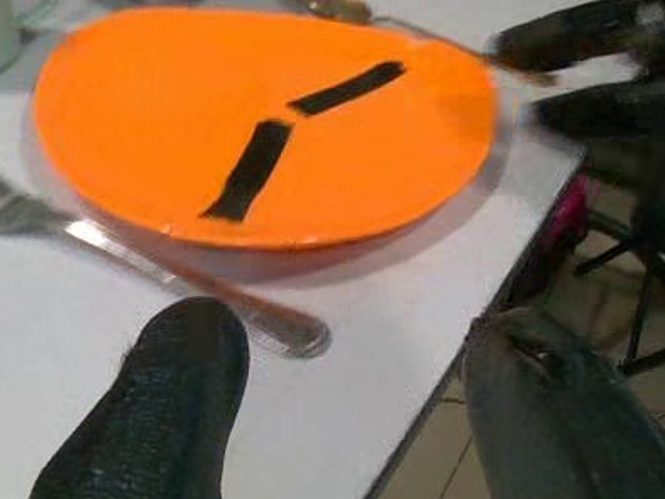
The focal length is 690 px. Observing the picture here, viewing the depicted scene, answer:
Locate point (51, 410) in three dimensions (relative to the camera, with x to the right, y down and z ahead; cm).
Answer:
(-8.6, 4.9, 20.6)

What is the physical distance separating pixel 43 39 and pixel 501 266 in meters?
0.292

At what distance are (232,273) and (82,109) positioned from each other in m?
0.130

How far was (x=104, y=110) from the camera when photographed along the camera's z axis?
1.080 feet

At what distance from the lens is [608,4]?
1.008 feet

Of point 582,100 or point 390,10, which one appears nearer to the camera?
point 582,100

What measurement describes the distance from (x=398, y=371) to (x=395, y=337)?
0.050 feet

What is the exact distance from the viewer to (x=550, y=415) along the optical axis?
73 millimetres

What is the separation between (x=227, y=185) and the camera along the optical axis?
297 millimetres

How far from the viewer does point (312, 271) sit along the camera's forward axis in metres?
0.265

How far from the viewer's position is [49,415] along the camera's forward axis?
0.669 ft

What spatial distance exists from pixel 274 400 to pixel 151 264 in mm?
75

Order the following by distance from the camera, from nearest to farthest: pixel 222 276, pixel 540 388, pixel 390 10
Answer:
1. pixel 540 388
2. pixel 222 276
3. pixel 390 10

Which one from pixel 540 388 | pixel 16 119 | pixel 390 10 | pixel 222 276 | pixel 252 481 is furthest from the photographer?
pixel 390 10

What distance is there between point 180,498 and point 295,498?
0.465 feet

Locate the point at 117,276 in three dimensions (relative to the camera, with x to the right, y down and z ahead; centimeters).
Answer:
(-8.0, 1.0, 25.1)

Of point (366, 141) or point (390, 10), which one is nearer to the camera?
point (366, 141)

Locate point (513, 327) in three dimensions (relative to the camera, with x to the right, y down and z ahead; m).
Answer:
(0.024, 0.010, 0.091)

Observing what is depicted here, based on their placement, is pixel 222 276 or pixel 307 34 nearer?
pixel 222 276

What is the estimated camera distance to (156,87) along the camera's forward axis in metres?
0.354

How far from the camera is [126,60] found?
0.367 meters

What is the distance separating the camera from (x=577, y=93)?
1.113ft

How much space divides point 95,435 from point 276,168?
249 mm
